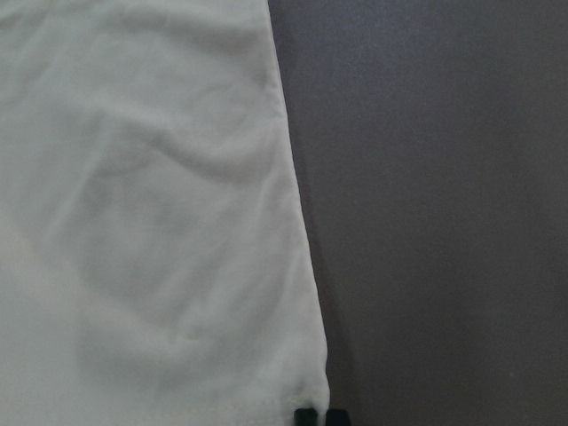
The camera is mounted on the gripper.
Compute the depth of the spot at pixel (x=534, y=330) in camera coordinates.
Relative to the camera, the spot at pixel (x=534, y=330) sits at a depth of 161 millimeters.
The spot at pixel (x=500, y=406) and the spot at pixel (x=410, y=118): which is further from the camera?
As for the spot at pixel (x=500, y=406) and the spot at pixel (x=410, y=118), the farther away is the spot at pixel (x=410, y=118).
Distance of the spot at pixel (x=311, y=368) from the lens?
The distance between the camera and the spot at pixel (x=311, y=368) comes out to 153 millimeters.
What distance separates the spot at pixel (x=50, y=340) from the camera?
The depth of the spot at pixel (x=50, y=340) is 162 millimeters.
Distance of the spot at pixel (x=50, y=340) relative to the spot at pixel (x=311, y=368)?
As the crow flies, the spot at pixel (x=311, y=368) to the spot at pixel (x=50, y=340) is 103 millimeters.
